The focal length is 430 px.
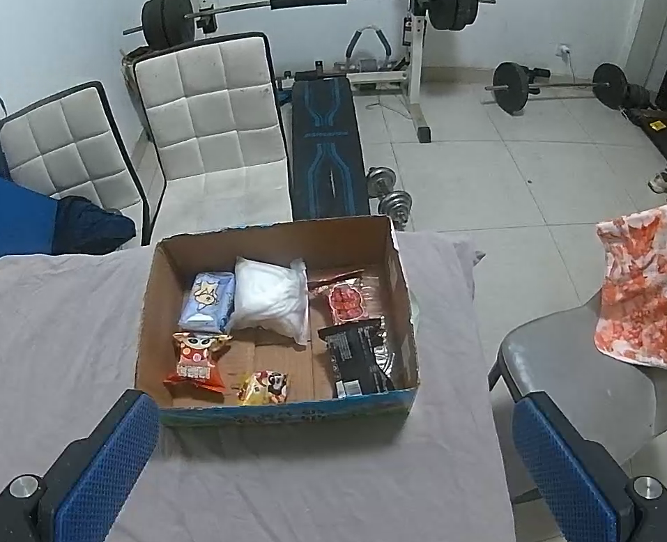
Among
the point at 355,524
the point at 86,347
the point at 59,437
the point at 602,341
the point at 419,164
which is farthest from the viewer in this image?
the point at 419,164

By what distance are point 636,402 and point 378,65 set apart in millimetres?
2032

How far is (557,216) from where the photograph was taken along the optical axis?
5.511 feet

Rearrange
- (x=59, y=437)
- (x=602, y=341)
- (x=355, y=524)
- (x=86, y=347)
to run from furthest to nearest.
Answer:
1. (x=602, y=341)
2. (x=86, y=347)
3. (x=59, y=437)
4. (x=355, y=524)

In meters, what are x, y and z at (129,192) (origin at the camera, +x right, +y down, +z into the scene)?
(-0.625, -0.241, 1.205)

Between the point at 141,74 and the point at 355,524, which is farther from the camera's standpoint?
the point at 141,74

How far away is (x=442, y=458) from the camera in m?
0.497

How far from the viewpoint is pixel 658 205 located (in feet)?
5.609

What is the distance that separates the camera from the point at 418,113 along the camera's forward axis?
2.067 metres

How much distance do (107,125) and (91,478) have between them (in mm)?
1214

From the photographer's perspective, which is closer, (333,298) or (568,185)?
(333,298)

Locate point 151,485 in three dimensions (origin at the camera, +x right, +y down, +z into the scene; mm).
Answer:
(-241, 284, 484)

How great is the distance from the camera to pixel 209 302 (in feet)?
1.984

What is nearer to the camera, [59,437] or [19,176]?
[59,437]

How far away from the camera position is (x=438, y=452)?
502 mm

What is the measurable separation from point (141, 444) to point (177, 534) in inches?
18.63

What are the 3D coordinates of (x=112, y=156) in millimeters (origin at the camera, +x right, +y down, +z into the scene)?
(-646, -335, 1110)

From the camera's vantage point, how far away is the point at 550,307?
142.3 cm

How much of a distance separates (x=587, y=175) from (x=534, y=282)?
794mm

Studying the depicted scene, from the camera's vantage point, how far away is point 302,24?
1.944 meters

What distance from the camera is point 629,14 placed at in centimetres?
183.8

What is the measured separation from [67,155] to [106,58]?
0.890 m

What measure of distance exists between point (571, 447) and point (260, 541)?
1.588 feet
